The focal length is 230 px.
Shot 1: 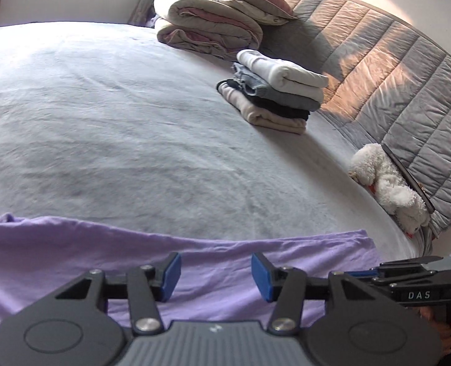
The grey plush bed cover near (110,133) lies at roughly 284 mm from the camera.
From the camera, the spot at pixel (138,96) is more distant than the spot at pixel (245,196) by 98 mm.
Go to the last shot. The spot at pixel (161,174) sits 266 mm from the camera.
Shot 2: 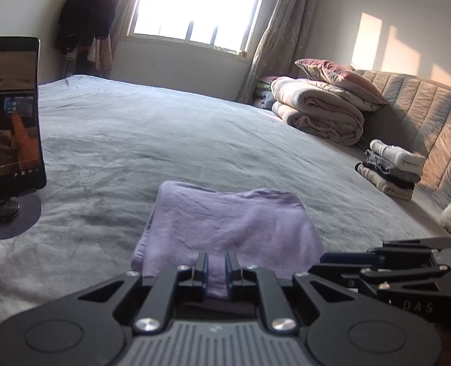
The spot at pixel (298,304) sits 78 mm from the camera.
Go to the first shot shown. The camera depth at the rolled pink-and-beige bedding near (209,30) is 924 mm.
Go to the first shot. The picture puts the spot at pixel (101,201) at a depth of 203 mm.
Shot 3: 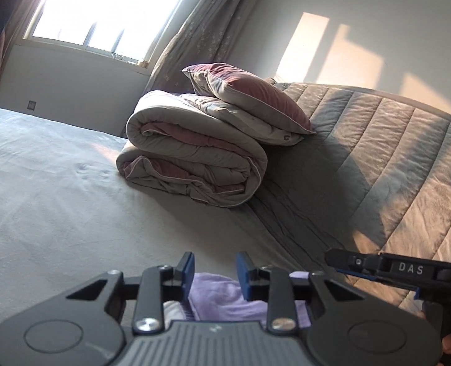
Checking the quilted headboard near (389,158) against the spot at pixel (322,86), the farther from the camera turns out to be the spot at pixel (322,86).
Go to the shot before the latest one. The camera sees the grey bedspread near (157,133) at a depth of 493 mm.
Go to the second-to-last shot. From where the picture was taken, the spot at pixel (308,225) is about 262 mm away.
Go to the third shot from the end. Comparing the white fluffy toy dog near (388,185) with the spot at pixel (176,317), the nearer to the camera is the spot at pixel (176,317).
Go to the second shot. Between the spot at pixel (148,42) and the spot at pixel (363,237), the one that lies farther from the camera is the spot at pixel (148,42).
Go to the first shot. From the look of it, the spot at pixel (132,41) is 754 mm from the camera.
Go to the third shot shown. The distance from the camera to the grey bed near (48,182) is 465 mm.
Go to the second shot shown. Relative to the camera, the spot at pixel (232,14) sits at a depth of 2310 mm.
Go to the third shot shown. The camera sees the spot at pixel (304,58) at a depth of 1183 mm.
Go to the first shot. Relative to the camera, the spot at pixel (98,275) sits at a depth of 83 mm.
